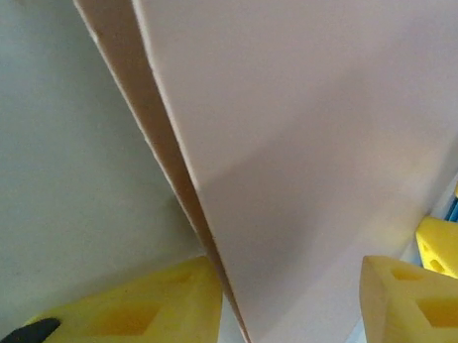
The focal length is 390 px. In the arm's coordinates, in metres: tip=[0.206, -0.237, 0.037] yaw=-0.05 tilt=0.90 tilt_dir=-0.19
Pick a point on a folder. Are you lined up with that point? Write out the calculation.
Folder: pixel (343, 70)
Spot straight below the gripper: (237, 239)
Gap right in the picture: about 0.051 m
Gap up in the picture: about 0.031 m
Picture right, in the arm's axes = (cos(yaw), sin(yaw)) = (cos(-0.05), sin(-0.05)) = (0.999, -0.050)
Picture up, in the arm's axes = (-sin(yaw), cos(yaw)) = (0.050, 0.999)
Move = gap right * picture right + gap up * picture up = 0.051 * (0.999, -0.050) + 0.031 * (0.050, 0.999) = (0.052, 0.028) m
New position = tip + move = (0.206, -0.237) + (0.052, 0.028) = (0.258, -0.209) m
Distance to move = sqrt(0.052^2 + 0.028^2) = 0.059 m
Lined up (within 0.02 m)? 0.059 >= 0.02, so no
